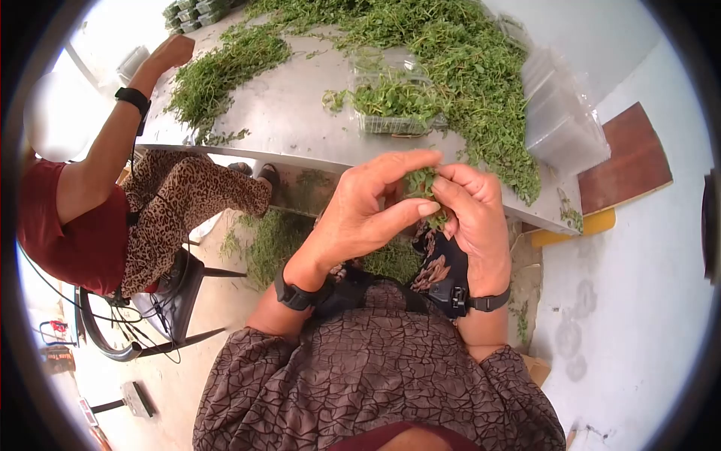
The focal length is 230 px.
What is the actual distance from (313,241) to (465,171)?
0.16m

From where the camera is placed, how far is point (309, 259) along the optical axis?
21.1cm

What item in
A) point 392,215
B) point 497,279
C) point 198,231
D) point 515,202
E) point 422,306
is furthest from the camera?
point 198,231

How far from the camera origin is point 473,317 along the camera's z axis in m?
0.27

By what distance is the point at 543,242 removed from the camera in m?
1.00

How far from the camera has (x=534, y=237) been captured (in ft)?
3.36

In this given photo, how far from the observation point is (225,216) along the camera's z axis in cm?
104.5

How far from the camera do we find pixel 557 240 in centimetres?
90.7

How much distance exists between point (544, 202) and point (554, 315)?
0.85 meters

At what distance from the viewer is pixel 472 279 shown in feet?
0.85

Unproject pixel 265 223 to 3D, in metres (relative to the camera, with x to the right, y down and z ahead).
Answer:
(-0.489, -0.011, 1.022)

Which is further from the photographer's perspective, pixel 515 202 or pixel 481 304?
pixel 515 202

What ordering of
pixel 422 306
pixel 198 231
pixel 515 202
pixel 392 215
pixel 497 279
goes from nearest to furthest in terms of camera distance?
pixel 392 215
pixel 497 279
pixel 515 202
pixel 422 306
pixel 198 231

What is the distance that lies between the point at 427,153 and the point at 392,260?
853 mm

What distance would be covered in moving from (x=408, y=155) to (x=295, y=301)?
0.19m

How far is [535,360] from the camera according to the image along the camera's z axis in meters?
0.67

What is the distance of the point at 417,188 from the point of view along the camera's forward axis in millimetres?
207

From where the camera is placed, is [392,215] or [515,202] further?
[515,202]

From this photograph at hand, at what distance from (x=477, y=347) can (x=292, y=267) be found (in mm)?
273

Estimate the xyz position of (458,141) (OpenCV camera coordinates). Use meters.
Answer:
(0.142, -0.135, 0.330)

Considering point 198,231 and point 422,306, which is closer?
point 422,306

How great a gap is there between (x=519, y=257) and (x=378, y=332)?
1085 millimetres

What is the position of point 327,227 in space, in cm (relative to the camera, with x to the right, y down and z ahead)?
(-3.6, 0.1, 19.7)
